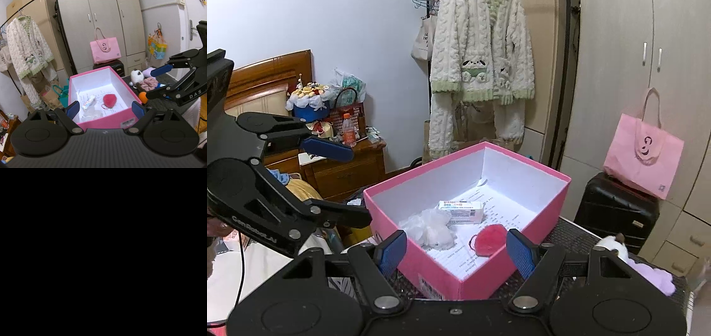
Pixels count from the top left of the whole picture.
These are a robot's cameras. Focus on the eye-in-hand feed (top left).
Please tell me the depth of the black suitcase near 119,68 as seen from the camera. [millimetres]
1087
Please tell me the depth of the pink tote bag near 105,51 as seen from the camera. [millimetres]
1062
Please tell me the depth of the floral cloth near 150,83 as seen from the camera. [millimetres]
424
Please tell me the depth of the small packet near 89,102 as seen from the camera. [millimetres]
376
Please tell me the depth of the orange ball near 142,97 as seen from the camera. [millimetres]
368
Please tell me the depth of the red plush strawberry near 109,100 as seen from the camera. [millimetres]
385
